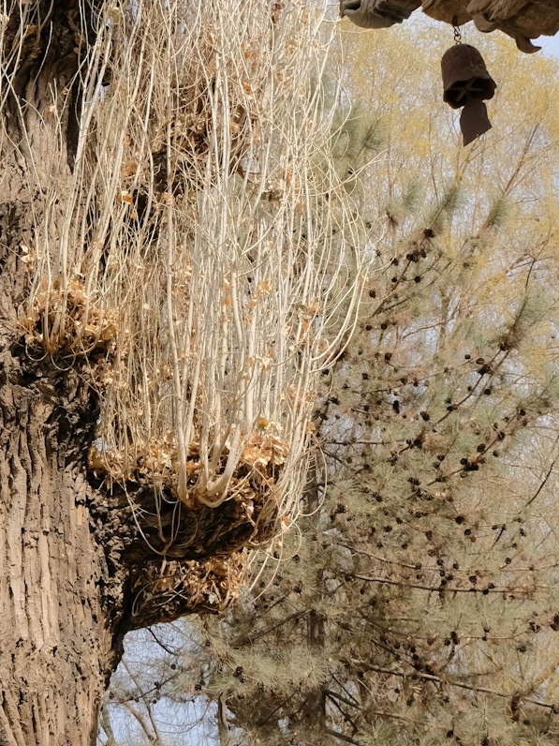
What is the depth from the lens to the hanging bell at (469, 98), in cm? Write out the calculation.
Edges: (449, 48), (487, 130)
True span parallel to the image plane ≈ 24.1 cm
Apparent span = √((487 - 449)² + (130 - 48)²) = 90 px
Focal length ≈ 1260 px
Depth = focal length · true span / apparent span = 1260 · 24.1 / 90 = 337.4 cm
